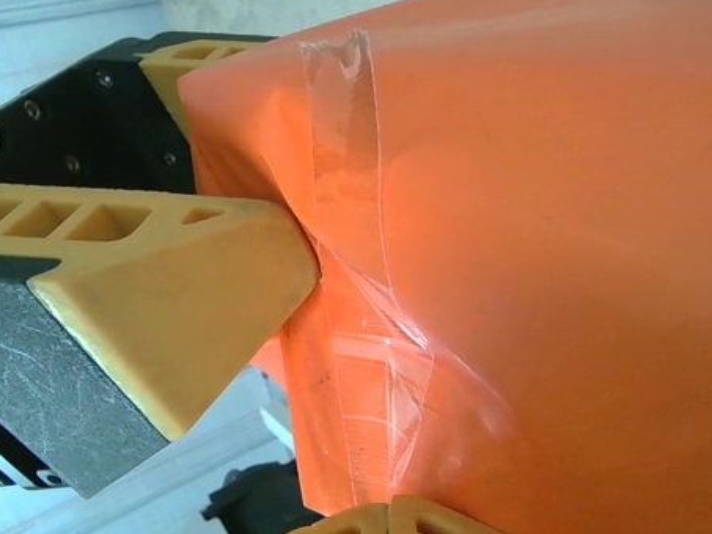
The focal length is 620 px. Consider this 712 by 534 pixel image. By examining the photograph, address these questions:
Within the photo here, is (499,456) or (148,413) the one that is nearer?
(499,456)

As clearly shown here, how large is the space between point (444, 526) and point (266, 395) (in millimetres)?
740

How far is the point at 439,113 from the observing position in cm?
7.0

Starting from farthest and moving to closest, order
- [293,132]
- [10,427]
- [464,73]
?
[10,427] > [293,132] > [464,73]

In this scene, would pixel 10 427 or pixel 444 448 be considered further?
pixel 10 427

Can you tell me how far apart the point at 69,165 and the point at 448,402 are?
0.422 ft

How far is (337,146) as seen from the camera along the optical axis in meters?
0.082

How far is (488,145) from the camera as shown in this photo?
6.7cm

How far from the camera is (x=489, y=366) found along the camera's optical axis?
2.83 inches

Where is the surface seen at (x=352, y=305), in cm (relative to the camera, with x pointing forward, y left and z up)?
(9.3, 0.0, -0.6)

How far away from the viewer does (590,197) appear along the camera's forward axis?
2.42 inches

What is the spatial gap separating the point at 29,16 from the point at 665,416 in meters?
0.673

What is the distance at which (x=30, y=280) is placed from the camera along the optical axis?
0.286 feet

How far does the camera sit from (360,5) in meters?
0.328

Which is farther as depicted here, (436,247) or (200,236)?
(200,236)

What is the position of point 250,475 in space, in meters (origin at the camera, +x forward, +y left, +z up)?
(0.453, 0.078, -0.154)

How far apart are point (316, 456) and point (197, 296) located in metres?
0.039

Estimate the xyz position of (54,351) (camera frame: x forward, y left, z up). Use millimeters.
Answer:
(95, 45, -13)

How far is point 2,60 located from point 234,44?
521 mm

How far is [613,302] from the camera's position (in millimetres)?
60

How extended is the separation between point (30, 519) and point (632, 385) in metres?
0.779

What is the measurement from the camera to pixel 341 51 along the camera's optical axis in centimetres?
8.3

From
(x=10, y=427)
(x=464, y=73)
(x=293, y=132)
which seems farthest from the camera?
(x=10, y=427)
